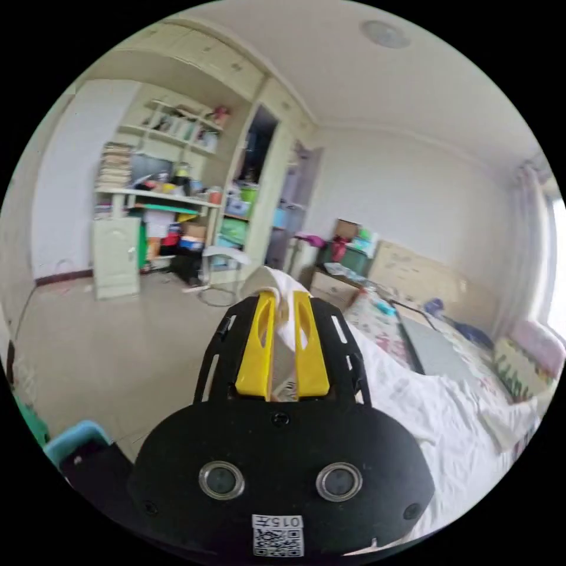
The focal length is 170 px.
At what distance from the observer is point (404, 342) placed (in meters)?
0.840

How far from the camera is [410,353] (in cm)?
72.5

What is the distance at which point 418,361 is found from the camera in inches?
25.59
